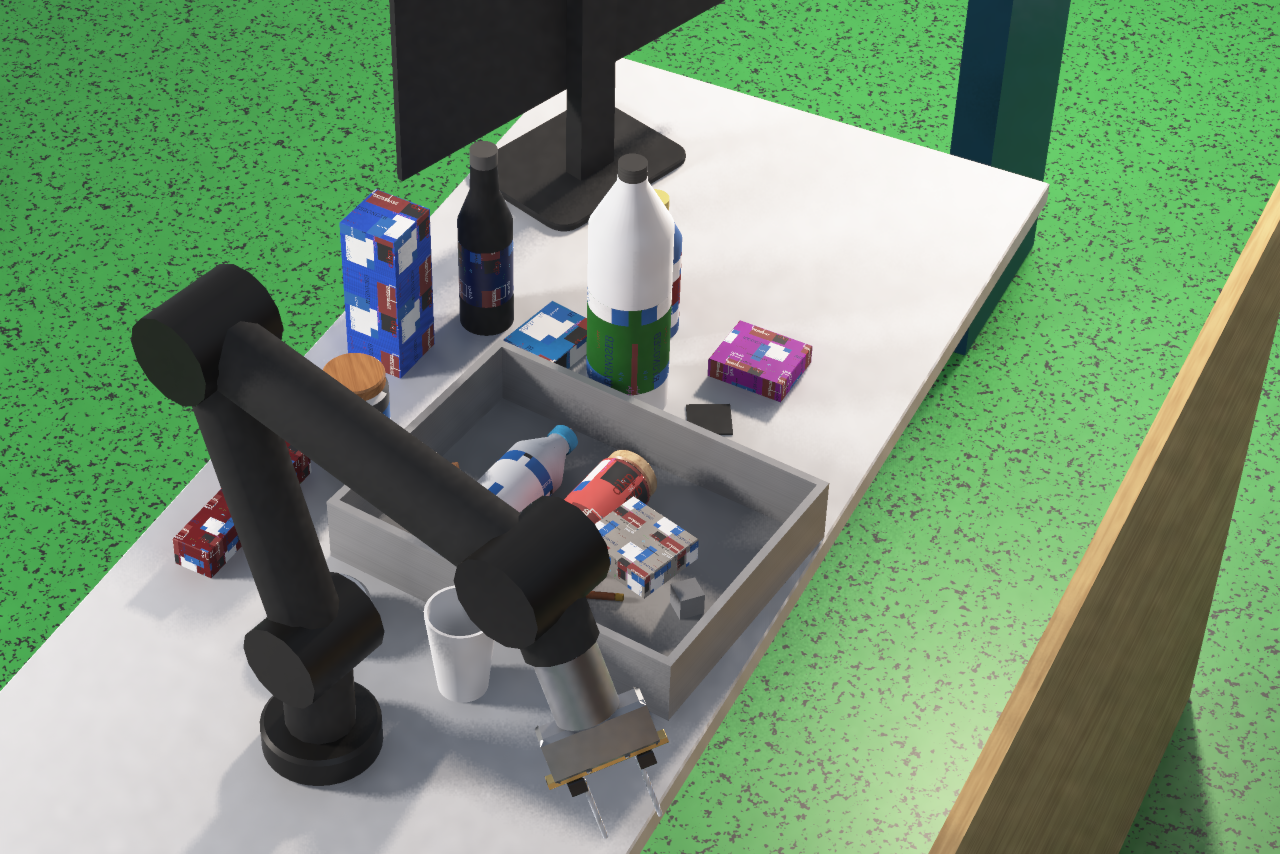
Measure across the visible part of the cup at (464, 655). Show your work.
True size ~ 11.1 cm
Edge pixels: (450, 586), (473, 700)
Apparent size = sqrt((473 - 450)**2 + (700 - 586)**2) = 116 px
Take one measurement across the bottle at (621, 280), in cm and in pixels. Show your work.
True size ~ 8.5 cm
Edge pixels: (588, 279), (671, 282)
Apparent size = sqrt((671 - 588)**2 + (282 - 279)**2) = 83 px
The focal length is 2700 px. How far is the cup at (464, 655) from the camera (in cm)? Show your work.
Depth = focal length * true size / apparent size = 2700 * 11.1 / 116 = 258.4 cm
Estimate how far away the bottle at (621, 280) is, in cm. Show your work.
Depth = focal length * true size / apparent size = 2700 * 8.5 / 83 = 276.5 cm
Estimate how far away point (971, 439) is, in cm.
400.4
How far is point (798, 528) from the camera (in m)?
2.671
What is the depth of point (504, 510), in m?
2.161
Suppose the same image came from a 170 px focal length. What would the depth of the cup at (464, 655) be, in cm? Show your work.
Depth = focal length * true size / apparent size = 170 * 11.1 / 116 = 16.3 cm
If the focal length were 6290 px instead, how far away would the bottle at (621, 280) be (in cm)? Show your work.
Depth = focal length * true size / apparent size = 6290 * 8.5 / 83 = 644.2 cm
